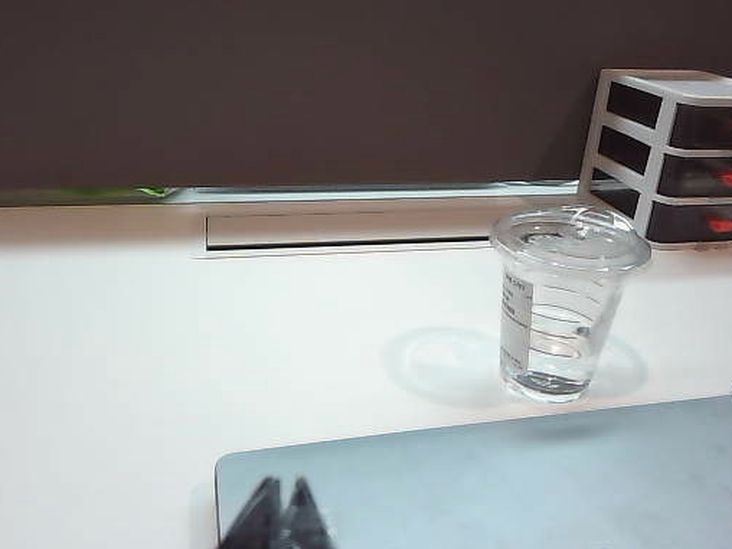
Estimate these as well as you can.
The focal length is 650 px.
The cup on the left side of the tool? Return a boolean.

False

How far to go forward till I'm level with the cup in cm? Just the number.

26.0

